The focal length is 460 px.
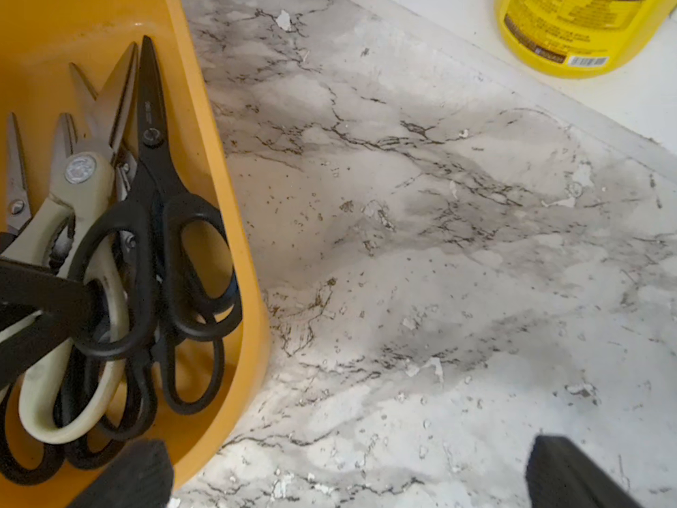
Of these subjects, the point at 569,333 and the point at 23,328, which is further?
the point at 569,333

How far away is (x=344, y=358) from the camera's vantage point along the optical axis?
0.21m

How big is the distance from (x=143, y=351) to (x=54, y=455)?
52 mm

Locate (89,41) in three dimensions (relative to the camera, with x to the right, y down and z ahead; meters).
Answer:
(-0.141, -0.112, 0.248)

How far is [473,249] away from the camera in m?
0.22

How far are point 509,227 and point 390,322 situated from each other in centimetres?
7.1

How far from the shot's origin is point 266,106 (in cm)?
24.5

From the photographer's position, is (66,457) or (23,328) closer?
(23,328)

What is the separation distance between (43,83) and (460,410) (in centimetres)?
26.9

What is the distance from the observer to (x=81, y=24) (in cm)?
24.2

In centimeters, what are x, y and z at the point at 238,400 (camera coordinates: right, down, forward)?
(-3.0, 4.1, 14.4)

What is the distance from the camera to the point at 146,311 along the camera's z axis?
7.18 inches

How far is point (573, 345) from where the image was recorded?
20.5cm

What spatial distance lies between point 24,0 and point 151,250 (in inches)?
5.87

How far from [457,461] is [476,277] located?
0.239ft

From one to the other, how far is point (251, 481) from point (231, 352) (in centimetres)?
5.0

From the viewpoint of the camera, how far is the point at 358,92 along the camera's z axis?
0.24 metres

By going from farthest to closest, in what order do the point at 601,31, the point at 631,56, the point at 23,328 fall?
the point at 631,56
the point at 601,31
the point at 23,328

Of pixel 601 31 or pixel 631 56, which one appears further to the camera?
pixel 631 56

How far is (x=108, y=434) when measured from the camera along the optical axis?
0.19 meters

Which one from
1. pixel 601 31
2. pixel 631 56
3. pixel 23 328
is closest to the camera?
pixel 23 328

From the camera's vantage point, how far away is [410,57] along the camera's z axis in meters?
0.24

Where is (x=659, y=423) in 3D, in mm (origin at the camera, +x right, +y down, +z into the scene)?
(131, 63, 195)
